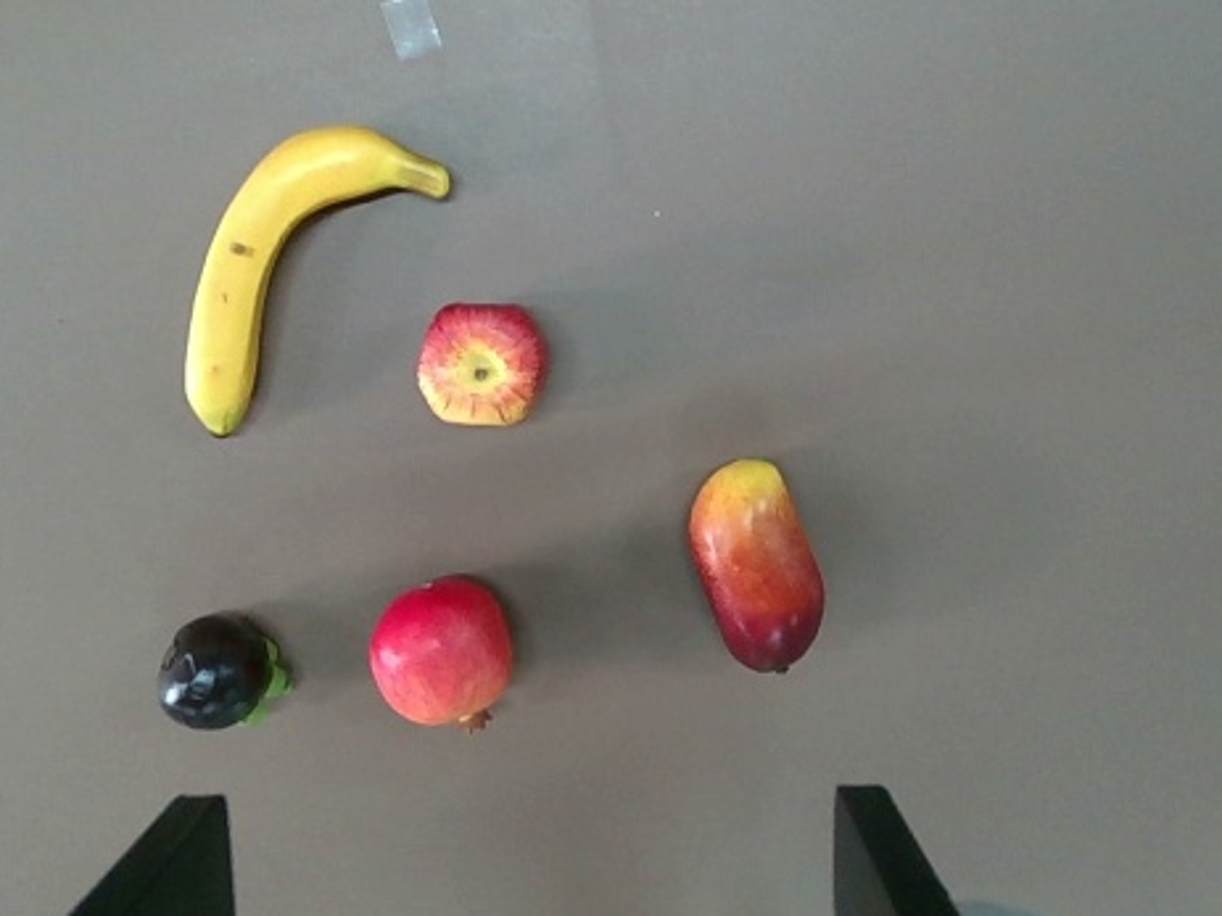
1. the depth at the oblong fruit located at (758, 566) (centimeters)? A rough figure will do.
Roughly 54cm from the viewpoint.
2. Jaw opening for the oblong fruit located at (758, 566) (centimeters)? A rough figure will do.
6cm
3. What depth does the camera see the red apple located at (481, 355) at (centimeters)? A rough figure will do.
The red apple located at (481, 355) sits about 51cm away.
